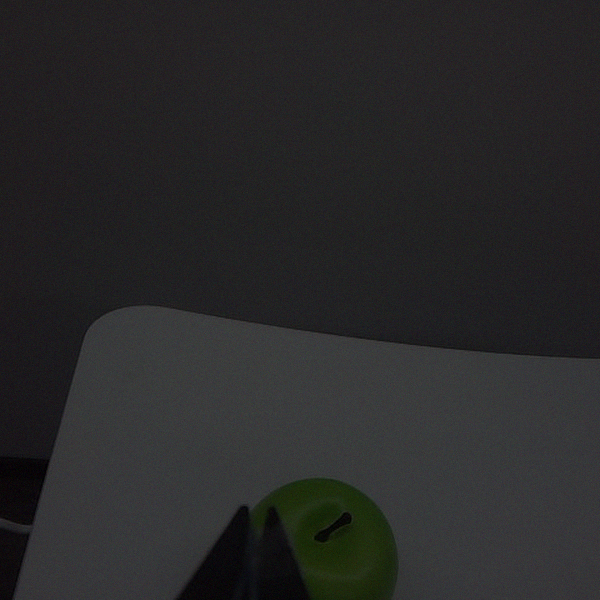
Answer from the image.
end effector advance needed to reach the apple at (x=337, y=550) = 10.6 cm
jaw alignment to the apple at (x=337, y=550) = right: 2.1 cm and down: 14.3 cm
